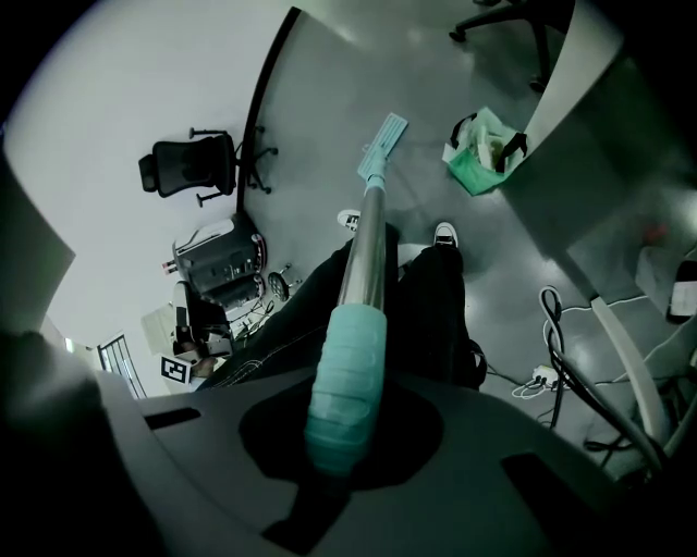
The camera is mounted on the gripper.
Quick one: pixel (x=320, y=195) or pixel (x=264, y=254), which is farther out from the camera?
The more distant is pixel (x=264, y=254).
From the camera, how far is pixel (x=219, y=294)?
Approximately 207.1 centimetres.
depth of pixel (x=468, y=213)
57.9 centimetres or so.
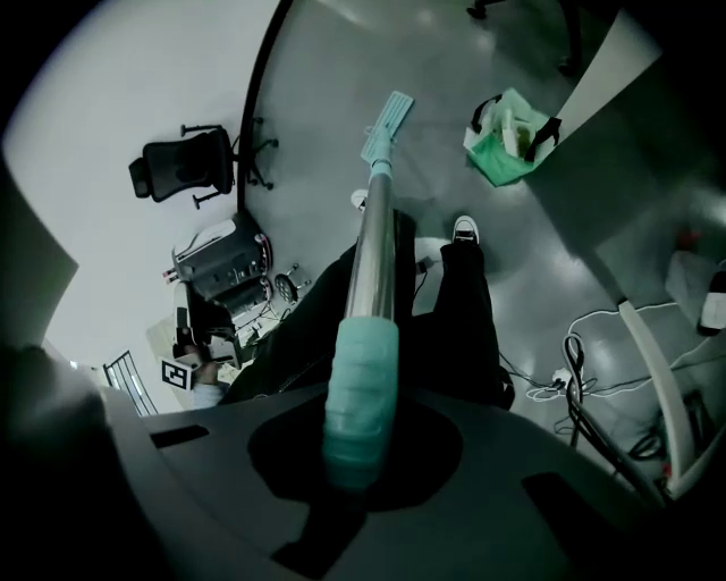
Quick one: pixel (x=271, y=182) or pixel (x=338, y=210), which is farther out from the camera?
The more distant is pixel (x=271, y=182).
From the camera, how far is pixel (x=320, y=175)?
Approximately 95.0 centimetres.
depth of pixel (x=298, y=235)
138.6 centimetres or so.
